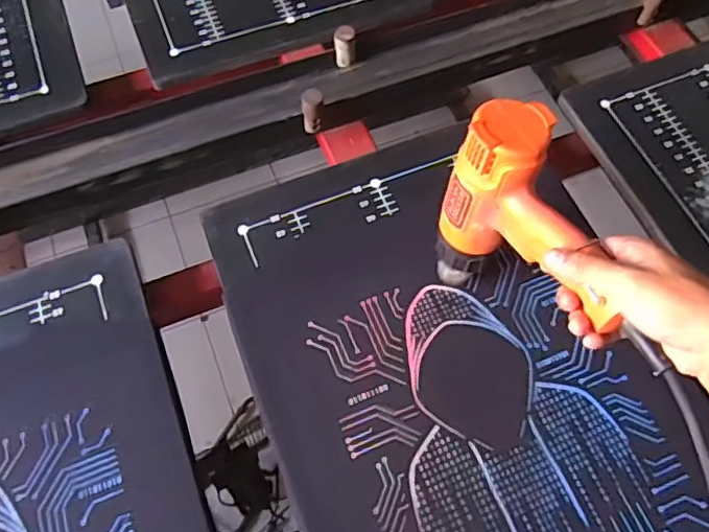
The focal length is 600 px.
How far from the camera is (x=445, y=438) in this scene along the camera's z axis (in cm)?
58.8

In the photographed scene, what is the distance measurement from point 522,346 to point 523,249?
18.0 centimetres

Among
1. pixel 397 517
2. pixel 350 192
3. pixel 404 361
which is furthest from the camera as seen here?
pixel 350 192

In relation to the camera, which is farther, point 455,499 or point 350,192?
point 350,192

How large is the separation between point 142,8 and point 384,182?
1.391 ft

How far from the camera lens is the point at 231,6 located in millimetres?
808

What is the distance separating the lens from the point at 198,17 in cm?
79.5

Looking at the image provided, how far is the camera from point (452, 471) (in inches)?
22.67

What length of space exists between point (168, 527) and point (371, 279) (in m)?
0.300

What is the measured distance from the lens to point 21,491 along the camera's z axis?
1.842 feet

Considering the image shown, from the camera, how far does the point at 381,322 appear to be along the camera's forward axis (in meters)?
0.632

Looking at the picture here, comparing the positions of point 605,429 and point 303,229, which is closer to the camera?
point 605,429

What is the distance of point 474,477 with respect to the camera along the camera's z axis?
0.575m

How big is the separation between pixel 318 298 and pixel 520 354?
0.701ft

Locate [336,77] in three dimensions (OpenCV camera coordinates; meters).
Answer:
(-0.024, -0.248, 0.771)

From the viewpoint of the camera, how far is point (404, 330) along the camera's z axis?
2.063ft

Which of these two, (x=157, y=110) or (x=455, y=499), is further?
(x=157, y=110)

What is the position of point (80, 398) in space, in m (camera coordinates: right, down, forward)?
(-0.267, 0.127, 0.592)

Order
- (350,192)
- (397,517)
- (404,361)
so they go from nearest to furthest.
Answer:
(397,517) → (404,361) → (350,192)

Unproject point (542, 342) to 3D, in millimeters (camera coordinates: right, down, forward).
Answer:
(193, 76, 628)

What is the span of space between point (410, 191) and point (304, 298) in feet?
0.597

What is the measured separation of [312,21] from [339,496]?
0.595 m

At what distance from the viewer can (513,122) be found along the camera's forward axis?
17.80 inches
